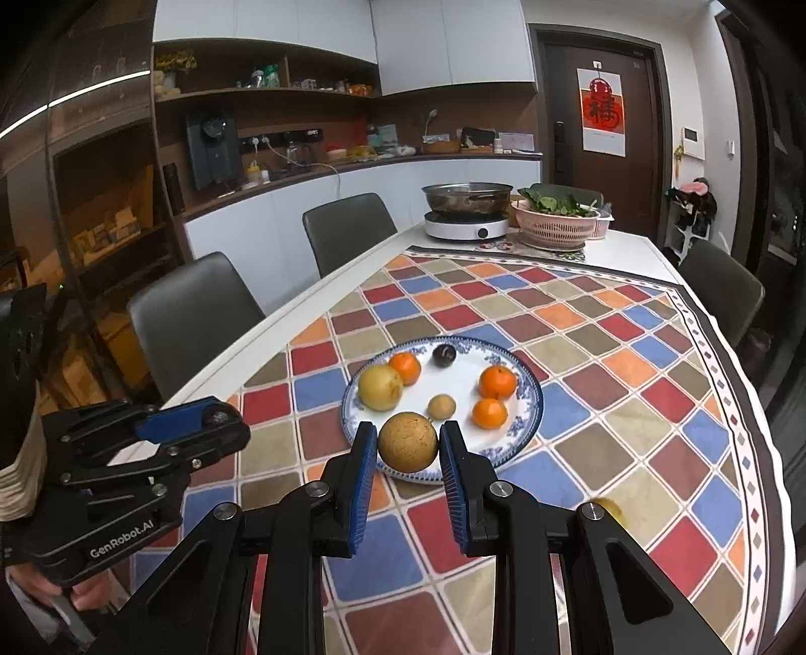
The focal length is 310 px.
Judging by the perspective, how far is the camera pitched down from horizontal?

31 deg

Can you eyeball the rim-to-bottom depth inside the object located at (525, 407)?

0.5 inches

